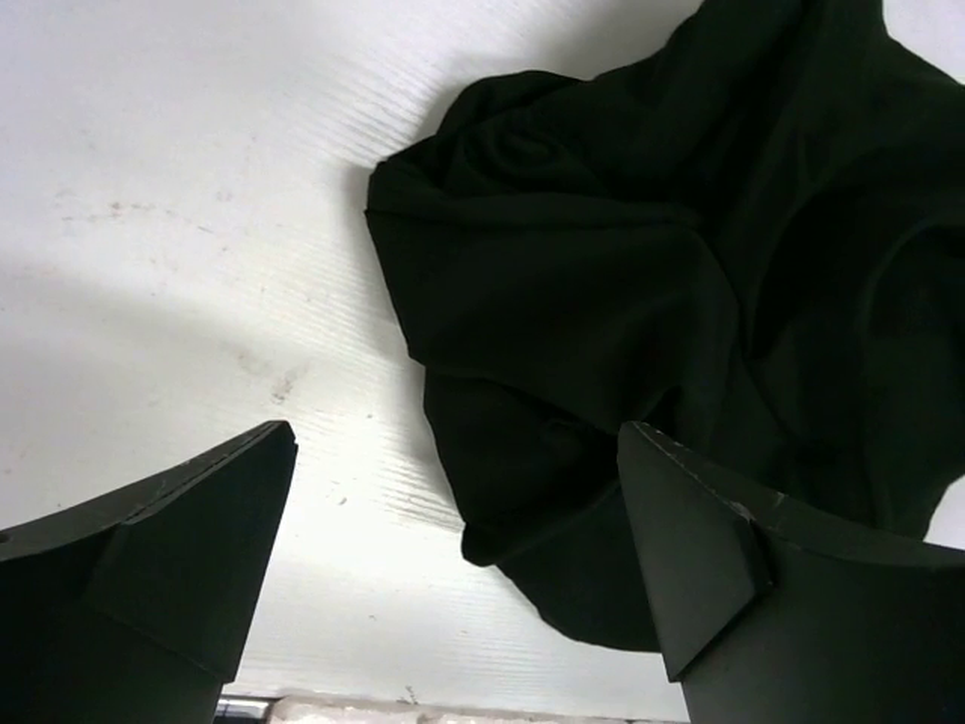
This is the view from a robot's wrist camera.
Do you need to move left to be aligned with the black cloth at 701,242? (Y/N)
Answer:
N.
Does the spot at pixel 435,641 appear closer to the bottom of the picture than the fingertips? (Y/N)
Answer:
Y.
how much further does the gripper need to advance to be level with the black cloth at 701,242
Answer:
11.3 cm.
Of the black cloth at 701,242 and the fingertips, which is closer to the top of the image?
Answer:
The black cloth at 701,242.
